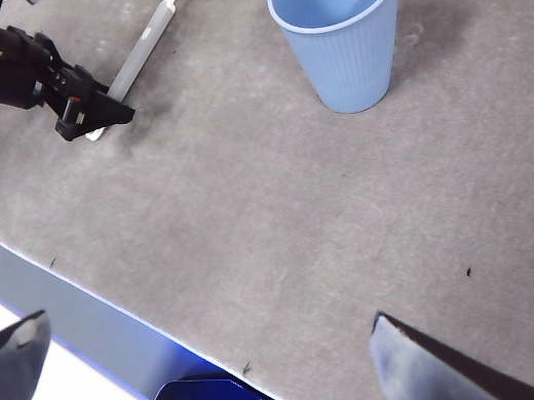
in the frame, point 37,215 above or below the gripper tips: above
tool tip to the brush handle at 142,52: 42.0 centimetres
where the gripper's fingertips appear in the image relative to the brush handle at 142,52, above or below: below
